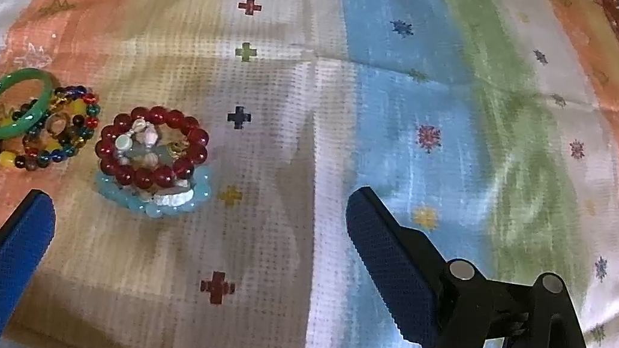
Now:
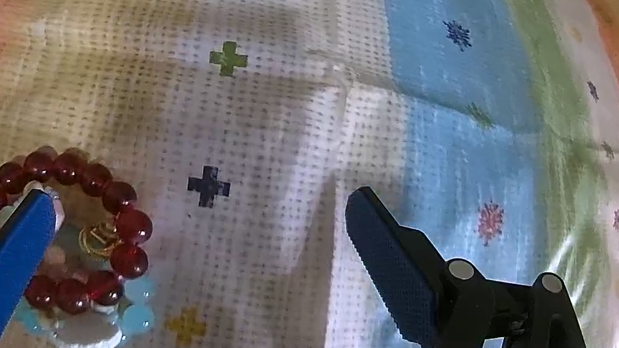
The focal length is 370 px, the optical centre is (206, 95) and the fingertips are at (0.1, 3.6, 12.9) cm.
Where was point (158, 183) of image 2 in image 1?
[210, 118]
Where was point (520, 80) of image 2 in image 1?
[454, 51]
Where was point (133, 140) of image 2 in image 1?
[195, 97]
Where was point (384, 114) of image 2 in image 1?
[340, 74]
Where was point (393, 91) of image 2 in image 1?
[345, 61]
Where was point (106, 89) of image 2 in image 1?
[177, 74]
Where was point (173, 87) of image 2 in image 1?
[215, 69]
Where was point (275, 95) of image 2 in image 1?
[273, 68]
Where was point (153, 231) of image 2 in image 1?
[208, 142]
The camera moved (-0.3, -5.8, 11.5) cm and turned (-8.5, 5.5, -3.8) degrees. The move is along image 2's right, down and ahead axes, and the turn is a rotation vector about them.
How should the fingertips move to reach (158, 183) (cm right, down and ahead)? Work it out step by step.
Same point in image 1: (210, 118)
Lens distortion: small
With the camera's turn undone = (210, 118) rotated by (8.5, -5.5, 3.8) degrees = (175, 62)
Shift in y = 62 - 183 = -121 px
Pixels from centre = 62 - 95 = -33 px
Depth = (focal length · move down - pixels from centre · move ahead) / shift = (370 · (-5.8) - (-33) · 11.5) / (-121) = (-2146 - (-379.5)) / (-121) = -1766.5 / (-121) = 14.6 cm
Right of the camera = (x - centre x) · depth / focal length = (158 - 206) · 14.6 / 370 = -1.9 cm
Down from the camera = (y - centre y) · depth / focal length = (183 - 95) · 14.6 / 370 = 3.5 cm
Offset = (right, down, depth) - fingertips = (-1.9, 3.5, 14.6) - (0.1, 3.6, 12.9) = (-2.0, -0.1, 1.7) cm
Is that point where the fingertips would close? no
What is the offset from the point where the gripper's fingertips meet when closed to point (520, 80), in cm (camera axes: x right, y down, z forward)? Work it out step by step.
Same point in image 1: (454, 51)
Lens distortion: too large to triangulate
Depth ≈ 17.7 cm
Right of the camera ≈ 20.6 cm
Down from the camera ≈ -1.0 cm
Offset = (right, down, depth) - fingertips = (20.6, -1.0, 17.7) - (0.1, 3.6, 12.9) = (20.5, -4.6, 4.8) cm
Is that point where the fingertips would close? no
